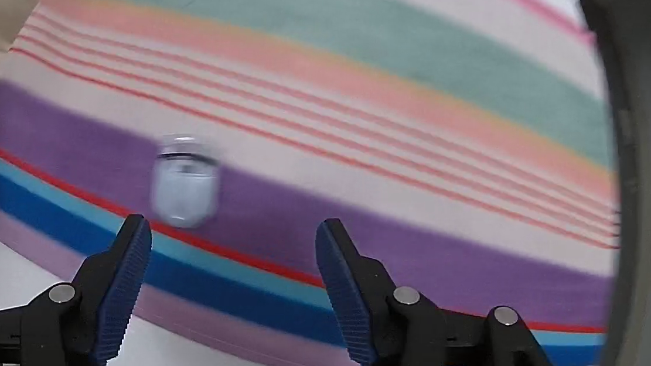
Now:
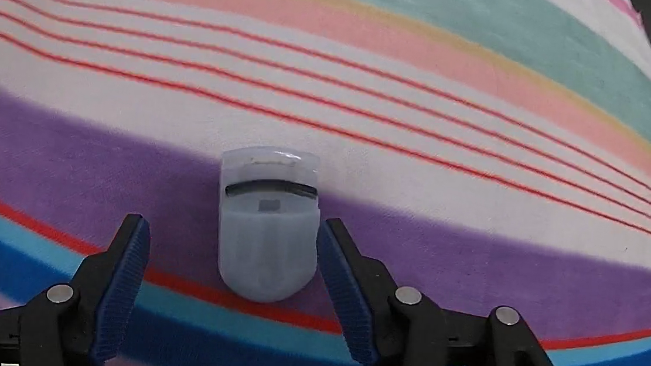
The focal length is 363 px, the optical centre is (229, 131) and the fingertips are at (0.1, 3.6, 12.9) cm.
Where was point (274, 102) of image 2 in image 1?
[220, 112]
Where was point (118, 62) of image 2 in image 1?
[111, 79]
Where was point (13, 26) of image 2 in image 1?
[40, 49]
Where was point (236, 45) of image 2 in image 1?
[192, 71]
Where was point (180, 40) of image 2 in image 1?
[153, 65]
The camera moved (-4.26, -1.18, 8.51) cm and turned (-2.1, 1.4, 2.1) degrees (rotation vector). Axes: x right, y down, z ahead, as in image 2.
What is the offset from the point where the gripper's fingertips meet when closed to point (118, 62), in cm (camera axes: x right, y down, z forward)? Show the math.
In image 1: (111, 79)
Lens distortion: too large to triangulate
Estimated depth ≈ 16.8 cm
Right of the camera ≈ -5.4 cm
Down from the camera ≈ -3.3 cm
Offset = (right, down, depth) − fingertips = (-5.4, -3.3, 16.8) − (0.1, 3.6, 12.9) = (-5.5, -6.9, 3.9) cm
Would the fingertips close on that exact spot? no
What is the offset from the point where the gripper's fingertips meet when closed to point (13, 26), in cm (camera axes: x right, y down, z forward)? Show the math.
In image 1: (40, 49)
Lens distortion: too large to triangulate
Estimated depth ≈ 17.1 cm
Right of the camera ≈ -12.1 cm
Down from the camera ≈ -5.9 cm
Offset = (right, down, depth) − fingertips = (-12.1, -5.9, 17.1) − (0.1, 3.6, 12.9) = (-12.2, -9.5, 4.2) cm
Would the fingertips close on that exact spot? no
